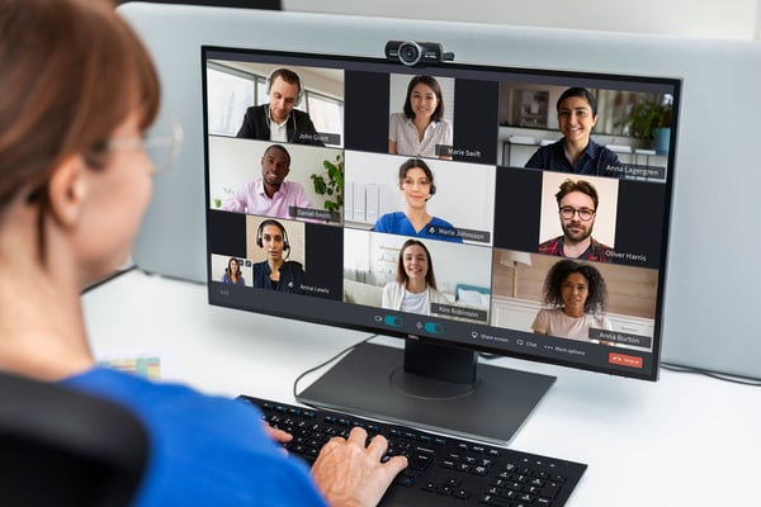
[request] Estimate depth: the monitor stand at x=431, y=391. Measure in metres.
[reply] 1.82 m
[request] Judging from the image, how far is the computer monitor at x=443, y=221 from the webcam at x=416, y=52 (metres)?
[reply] 0.18 m
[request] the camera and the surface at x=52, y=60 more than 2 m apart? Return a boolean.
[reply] false
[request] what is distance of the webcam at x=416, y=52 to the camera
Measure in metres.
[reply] 1.72 m
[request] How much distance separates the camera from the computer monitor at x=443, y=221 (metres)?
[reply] 1.75 m
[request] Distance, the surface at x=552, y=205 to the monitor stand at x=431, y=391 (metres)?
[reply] 0.26 m
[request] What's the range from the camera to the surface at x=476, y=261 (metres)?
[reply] 1.75 m
